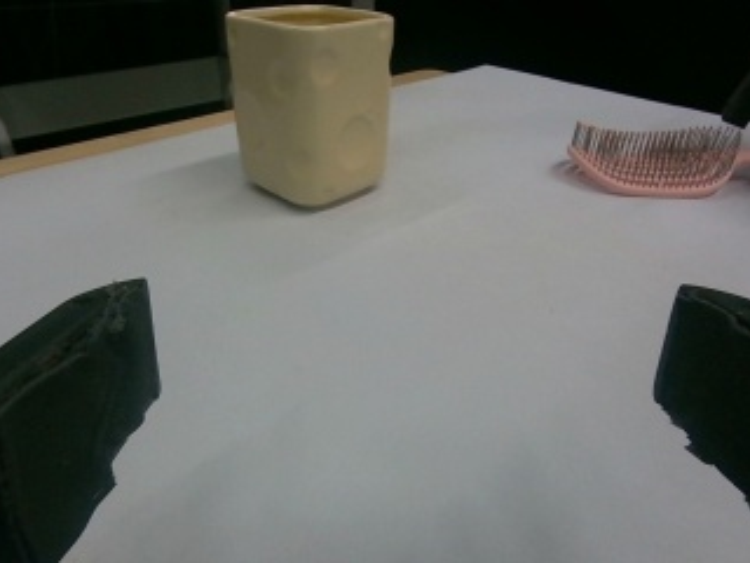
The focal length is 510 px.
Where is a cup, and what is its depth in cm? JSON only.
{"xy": [310, 99], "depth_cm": 28.6}
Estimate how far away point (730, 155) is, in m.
0.374
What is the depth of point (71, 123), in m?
1.568
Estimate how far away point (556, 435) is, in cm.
19.0
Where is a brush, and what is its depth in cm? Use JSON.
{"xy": [657, 160], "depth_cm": 37.3}
